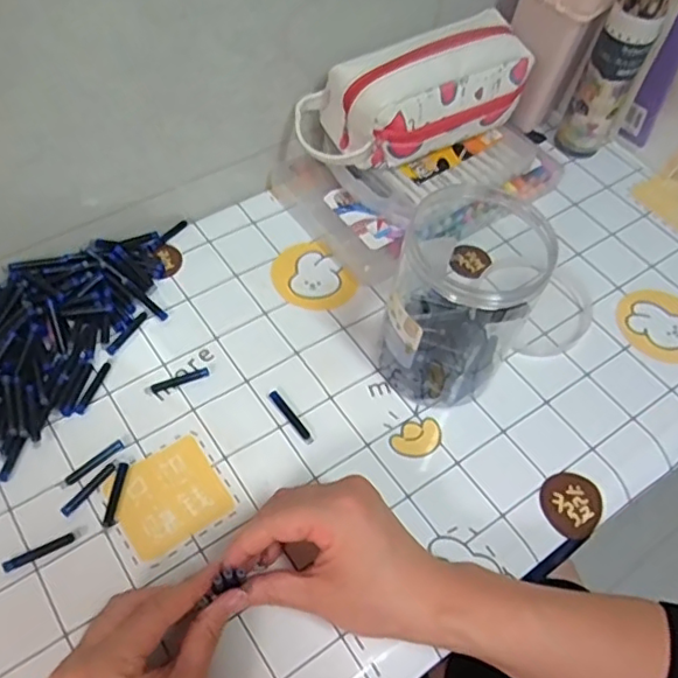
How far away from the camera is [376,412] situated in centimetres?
53.2

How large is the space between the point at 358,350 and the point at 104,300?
219 millimetres

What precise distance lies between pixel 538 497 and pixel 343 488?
17.8cm

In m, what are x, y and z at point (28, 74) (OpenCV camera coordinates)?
(-0.209, -0.178, 0.429)

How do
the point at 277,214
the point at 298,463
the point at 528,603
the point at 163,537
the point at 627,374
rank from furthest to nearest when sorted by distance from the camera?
the point at 277,214 → the point at 627,374 → the point at 298,463 → the point at 163,537 → the point at 528,603

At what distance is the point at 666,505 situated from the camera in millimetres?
1699

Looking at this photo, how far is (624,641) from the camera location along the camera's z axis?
394 millimetres

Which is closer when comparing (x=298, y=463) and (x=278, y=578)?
(x=278, y=578)

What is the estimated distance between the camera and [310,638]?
42.9 centimetres

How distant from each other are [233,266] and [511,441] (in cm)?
28.4

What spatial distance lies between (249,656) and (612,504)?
29.1cm

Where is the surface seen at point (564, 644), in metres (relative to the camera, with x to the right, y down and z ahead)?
(0.129, 0.176, 0.392)

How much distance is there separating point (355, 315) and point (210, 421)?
0.525 feet

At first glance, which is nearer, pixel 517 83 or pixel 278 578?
pixel 278 578

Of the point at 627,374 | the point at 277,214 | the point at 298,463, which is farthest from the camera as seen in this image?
the point at 277,214

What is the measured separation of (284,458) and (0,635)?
0.217m

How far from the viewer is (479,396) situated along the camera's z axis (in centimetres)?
54.9

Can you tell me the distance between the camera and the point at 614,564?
5.751 ft

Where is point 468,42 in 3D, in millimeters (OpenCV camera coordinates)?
(114, -263, 586)

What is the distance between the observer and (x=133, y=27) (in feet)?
1.467

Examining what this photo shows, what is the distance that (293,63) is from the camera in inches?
22.68

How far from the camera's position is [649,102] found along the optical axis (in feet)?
2.325

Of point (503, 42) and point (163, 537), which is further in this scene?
point (503, 42)
